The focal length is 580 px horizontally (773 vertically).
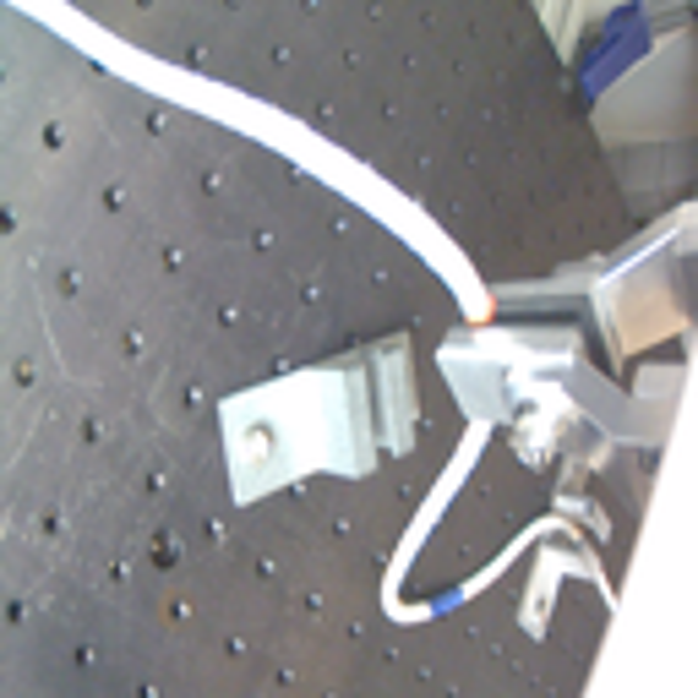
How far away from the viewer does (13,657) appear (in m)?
0.154

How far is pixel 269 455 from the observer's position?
20.8cm

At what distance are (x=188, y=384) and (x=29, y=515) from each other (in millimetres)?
62

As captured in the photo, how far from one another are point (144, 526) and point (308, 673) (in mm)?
84

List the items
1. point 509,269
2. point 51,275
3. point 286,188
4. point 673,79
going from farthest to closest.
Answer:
1. point 673,79
2. point 509,269
3. point 286,188
4. point 51,275

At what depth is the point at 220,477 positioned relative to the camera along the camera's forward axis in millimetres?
200

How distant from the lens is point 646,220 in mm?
940

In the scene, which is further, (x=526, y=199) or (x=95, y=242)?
(x=526, y=199)

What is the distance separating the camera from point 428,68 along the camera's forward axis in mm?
264

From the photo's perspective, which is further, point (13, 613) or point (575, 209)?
point (575, 209)

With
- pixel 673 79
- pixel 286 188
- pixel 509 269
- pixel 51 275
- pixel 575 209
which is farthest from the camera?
pixel 673 79

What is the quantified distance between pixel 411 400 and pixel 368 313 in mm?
36

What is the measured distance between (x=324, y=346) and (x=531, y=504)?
0.155 metres

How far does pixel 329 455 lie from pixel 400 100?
12.5 centimetres

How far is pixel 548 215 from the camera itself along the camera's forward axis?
12.71 inches

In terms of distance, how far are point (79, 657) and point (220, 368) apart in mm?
90

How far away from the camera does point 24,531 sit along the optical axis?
15.8 centimetres

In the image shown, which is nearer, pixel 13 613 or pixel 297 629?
pixel 13 613

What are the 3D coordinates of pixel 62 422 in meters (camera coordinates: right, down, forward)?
(-0.088, 0.016, 0.167)

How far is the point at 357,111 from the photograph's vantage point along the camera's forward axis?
238mm

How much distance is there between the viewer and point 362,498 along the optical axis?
9.38 inches

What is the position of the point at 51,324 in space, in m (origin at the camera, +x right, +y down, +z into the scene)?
(-0.091, -0.007, 0.165)

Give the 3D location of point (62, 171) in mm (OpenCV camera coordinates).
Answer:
(-89, -43, 166)
